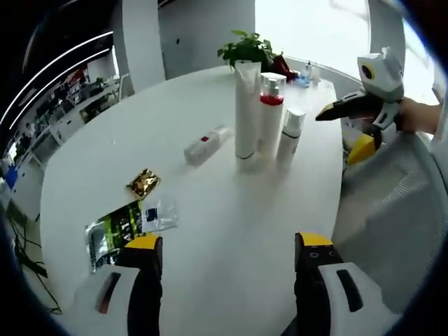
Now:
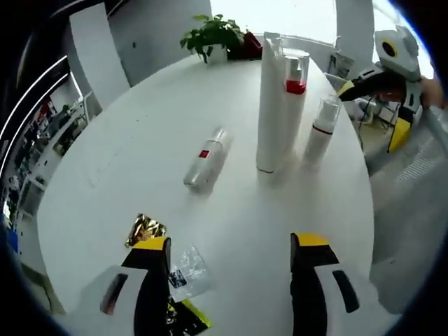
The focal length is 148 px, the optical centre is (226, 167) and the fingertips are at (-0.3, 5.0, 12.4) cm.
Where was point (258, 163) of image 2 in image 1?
[236, 150]
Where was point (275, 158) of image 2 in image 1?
[247, 149]
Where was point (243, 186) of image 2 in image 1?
[224, 166]
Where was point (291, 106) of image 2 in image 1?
[265, 113]
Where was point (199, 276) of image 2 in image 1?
[170, 216]
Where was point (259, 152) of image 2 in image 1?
[236, 139]
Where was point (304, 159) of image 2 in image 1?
[276, 158]
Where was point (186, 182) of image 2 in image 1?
[186, 152]
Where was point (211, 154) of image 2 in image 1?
[209, 140]
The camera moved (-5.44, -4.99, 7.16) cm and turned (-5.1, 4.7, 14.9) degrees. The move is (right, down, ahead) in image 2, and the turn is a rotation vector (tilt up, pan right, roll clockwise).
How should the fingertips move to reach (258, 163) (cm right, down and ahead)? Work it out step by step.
In image 1: (236, 150)
Lens distortion: small
With the camera's turn undone = (236, 150) rotated by (5.1, -4.7, -14.9) degrees = (218, 136)
Disparity in x = 218 - 258 = -40 px
Pixels from centre = 218 - 226 = -8 px
Depth = (focal length * move right - pixels from centre * move ahead) / disparity = (148 * (-5.44) - (-8) * 7.16) / (-40) = (-805.12 - (-57.28)) / (-40) = -747.84 / (-40) = 18.7 cm
Right of the camera = (x - centre x) * depth / focal length = (258 - 226) * 18.7 / 148 = 4.0 cm
Down from the camera = (y - centre y) * depth / focal length = (163 - 167) * 18.7 / 148 = -0.5 cm
From the fingertips = (right, down, depth) - fingertips = (4.0, -0.5, 18.7) - (-0.3, 5.0, 12.4) = (4.3, -5.5, 6.3) cm
Between the fingers? no
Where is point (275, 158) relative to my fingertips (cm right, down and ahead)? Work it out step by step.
In image 1: (247, 149)
Lens distortion: small
With the camera's turn undone = (247, 149) rotated by (5.1, -4.7, -14.9) degrees = (228, 132)
Disparity in x = 228 - 275 = -47 px
Pixels from centre = 228 - 226 = 2 px
Depth = (focal length * move right - pixels from centre * move ahead) / disparity = (148 * (-5.44) - 2 * 7.16) / (-47) = (-805.12 - 14.32) / (-47) = -819.44 / (-47) = 17.4 cm
Right of the camera ≈ 6.0 cm
Down from the camera ≈ -1.1 cm
From the fingertips = (right, down, depth) - fingertips = (6.0, -1.1, 17.4) - (-0.3, 5.0, 12.4) = (6.3, -6.1, 5.0) cm
Between the fingers? no
